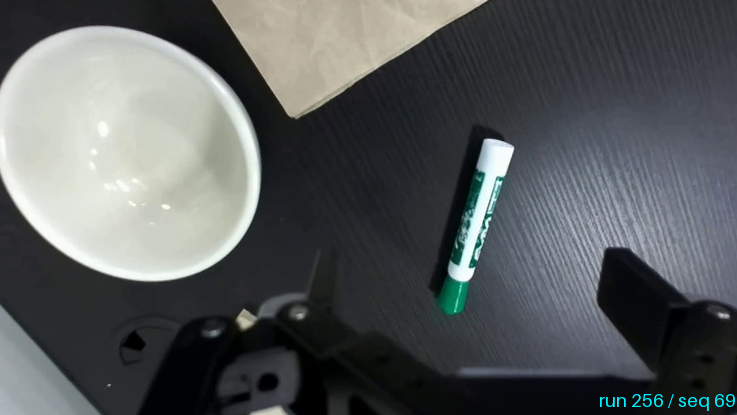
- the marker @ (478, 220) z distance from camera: 28.8 centimetres
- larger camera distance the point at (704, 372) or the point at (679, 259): The point at (679, 259)
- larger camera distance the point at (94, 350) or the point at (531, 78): The point at (94, 350)
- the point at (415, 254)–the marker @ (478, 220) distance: 5.1 centimetres
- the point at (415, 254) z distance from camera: 31.7 centimetres
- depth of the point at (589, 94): 27.6 centimetres
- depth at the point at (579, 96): 27.6 centimetres
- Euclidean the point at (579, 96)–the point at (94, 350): 36.7 centimetres
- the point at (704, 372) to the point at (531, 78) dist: 21.7 centimetres
